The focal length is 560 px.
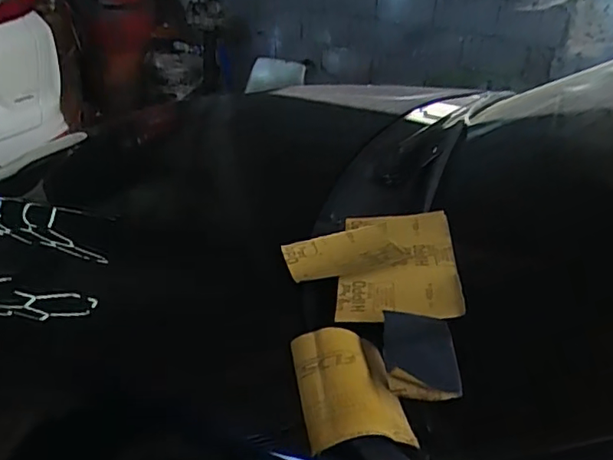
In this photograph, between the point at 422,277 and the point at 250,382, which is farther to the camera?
the point at 250,382

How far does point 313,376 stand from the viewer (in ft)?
1.84

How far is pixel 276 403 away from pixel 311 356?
55.4 centimetres

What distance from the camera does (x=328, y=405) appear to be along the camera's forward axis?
1.733 ft

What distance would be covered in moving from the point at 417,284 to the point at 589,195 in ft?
2.07

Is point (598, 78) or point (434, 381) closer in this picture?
point (434, 381)

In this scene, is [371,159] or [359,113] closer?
[371,159]

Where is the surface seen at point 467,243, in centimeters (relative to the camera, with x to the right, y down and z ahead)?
(30.9, 2.6, 108.4)

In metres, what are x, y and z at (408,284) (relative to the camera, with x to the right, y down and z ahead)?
(0.123, 0.065, 0.678)

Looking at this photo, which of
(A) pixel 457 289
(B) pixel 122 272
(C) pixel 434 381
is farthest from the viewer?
(B) pixel 122 272

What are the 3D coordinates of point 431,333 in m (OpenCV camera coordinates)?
(0.131, 0.108, 0.590)

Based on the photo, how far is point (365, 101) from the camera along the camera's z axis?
1.64 meters

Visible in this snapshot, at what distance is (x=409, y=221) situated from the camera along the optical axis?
80.3 cm

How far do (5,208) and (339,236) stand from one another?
601 mm

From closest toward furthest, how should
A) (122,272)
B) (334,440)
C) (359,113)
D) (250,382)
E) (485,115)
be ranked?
(334,440) < (122,272) < (250,382) < (485,115) < (359,113)

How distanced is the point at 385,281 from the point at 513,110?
0.89 m

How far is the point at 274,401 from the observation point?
1092 millimetres

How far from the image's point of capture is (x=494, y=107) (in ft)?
4.56

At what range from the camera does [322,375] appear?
1.834 ft

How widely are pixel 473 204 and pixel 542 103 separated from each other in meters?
0.47

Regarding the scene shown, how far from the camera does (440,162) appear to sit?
3.442 ft

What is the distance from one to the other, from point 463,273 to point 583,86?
0.62 m

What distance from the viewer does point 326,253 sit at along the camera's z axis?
77.8cm
